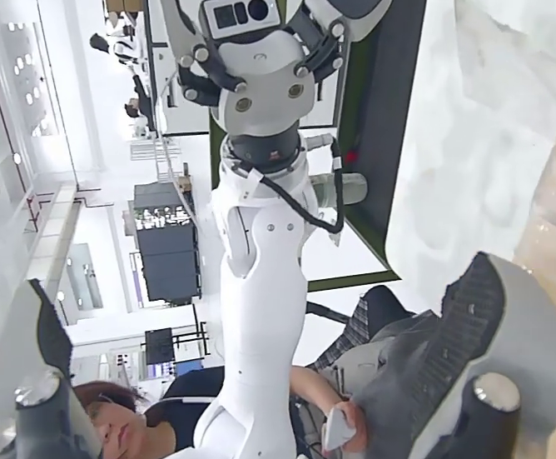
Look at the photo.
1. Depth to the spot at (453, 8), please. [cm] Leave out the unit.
40.2
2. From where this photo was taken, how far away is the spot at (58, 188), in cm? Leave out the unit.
607.7
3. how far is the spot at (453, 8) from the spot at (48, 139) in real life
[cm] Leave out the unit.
675.6
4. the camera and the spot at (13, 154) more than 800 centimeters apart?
no
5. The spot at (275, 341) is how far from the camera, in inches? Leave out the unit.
16.1
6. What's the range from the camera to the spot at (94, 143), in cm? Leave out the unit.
594.9
